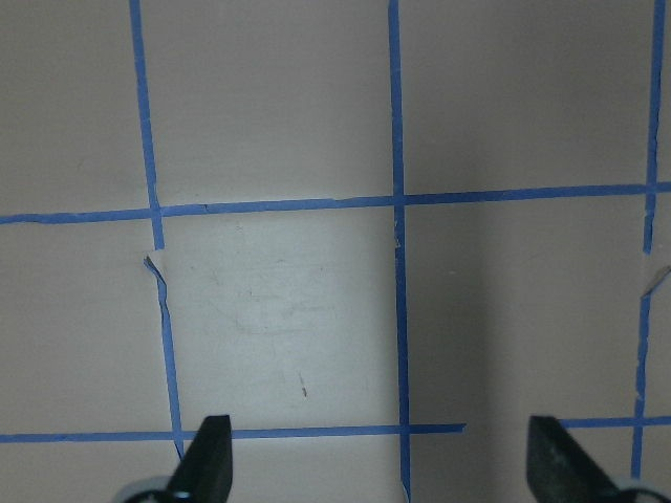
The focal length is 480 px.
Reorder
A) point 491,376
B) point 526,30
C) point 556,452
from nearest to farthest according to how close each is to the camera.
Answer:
point 556,452, point 526,30, point 491,376

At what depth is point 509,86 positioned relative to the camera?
0.452 m

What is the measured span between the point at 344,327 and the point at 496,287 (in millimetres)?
157

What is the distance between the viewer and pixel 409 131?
46.0 centimetres

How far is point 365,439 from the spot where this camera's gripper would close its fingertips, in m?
0.378

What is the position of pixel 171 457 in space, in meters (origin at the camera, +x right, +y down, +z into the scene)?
(-0.181, 0.223, 0.521)

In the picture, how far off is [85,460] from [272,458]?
0.204 m

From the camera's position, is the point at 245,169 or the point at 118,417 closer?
the point at 245,169

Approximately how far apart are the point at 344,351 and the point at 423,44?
0.307 metres

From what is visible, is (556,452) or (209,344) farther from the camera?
(209,344)

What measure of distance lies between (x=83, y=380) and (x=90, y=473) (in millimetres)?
107

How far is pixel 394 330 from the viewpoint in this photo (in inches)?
19.36

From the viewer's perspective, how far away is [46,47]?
457 millimetres

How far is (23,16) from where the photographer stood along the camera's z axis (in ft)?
1.487

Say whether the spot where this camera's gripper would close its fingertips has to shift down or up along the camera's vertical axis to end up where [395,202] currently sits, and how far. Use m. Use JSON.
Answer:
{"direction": "up", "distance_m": 0.105}

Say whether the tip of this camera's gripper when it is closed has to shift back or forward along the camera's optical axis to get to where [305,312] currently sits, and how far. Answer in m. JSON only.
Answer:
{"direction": "forward", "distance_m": 0.331}

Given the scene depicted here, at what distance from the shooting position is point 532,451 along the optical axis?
14.3 cm

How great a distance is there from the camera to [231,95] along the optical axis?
460mm

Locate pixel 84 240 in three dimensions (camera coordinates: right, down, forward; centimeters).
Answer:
(-25.6, -1.0, 48.6)

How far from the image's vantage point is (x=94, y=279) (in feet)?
1.614

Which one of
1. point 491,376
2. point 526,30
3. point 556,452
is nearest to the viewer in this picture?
point 556,452

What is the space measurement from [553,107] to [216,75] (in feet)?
1.042

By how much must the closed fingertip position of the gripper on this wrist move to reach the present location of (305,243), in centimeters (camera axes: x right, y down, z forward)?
(-4.6, -6.5, 32.0)

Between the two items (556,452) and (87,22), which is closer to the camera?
(556,452)

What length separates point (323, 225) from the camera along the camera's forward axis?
477mm

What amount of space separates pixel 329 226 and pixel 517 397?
0.261 meters

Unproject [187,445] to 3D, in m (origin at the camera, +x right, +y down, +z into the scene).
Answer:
(-0.164, 0.209, 0.518)
